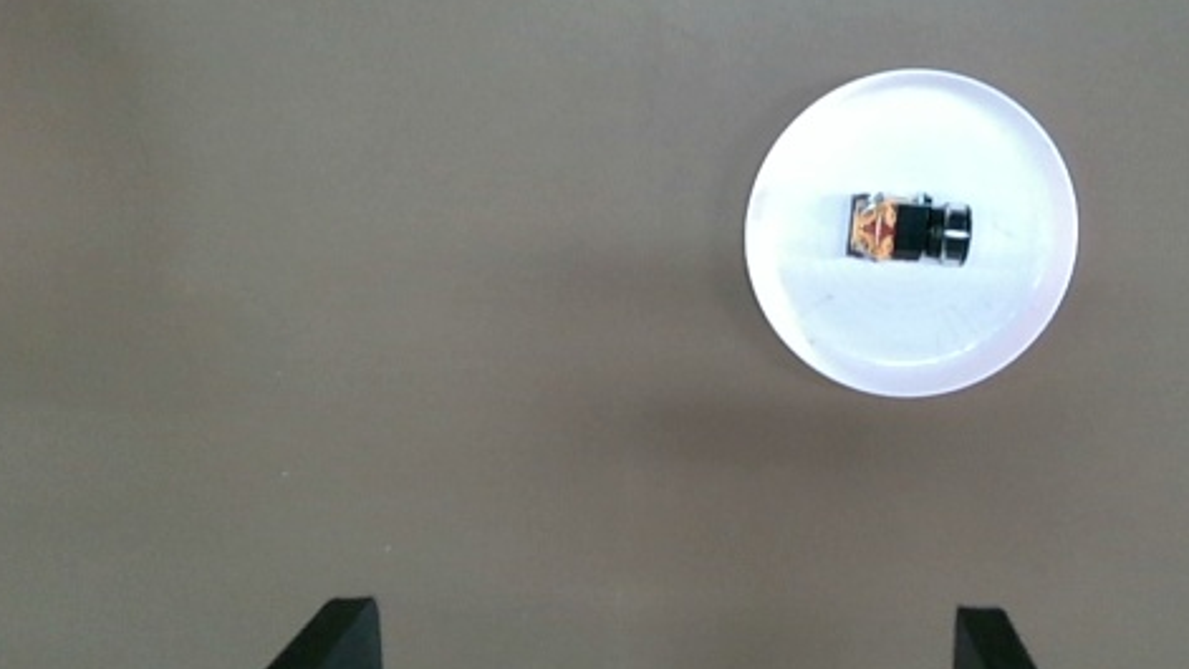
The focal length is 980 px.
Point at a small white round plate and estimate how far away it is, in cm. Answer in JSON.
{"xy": [882, 326], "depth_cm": 57.3}
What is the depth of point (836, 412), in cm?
58.6
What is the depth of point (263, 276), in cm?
58.1
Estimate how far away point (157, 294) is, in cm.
58.5
